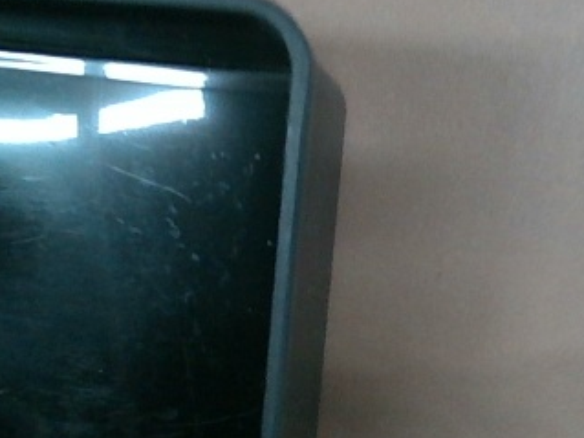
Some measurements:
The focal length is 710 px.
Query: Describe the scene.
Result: A dark object with a raised rim and a rounded corner fills the left side of the view. Its glossy black inner surface shows scratches and bright reflections. It lies against a plain brownish-pink background.
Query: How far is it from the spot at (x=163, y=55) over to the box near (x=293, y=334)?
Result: 10.7 centimeters
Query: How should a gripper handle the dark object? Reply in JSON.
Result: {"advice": "Grip it gently by the raised rim and avoid scraping the glossy, scratched surface."}
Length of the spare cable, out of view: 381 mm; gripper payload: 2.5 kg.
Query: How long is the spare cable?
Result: The spare cable is 381 mm long.
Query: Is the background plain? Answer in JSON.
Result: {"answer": "yes"}
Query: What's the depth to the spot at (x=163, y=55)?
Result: 23.3 centimeters
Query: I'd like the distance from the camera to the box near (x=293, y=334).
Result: 17.7 centimeters
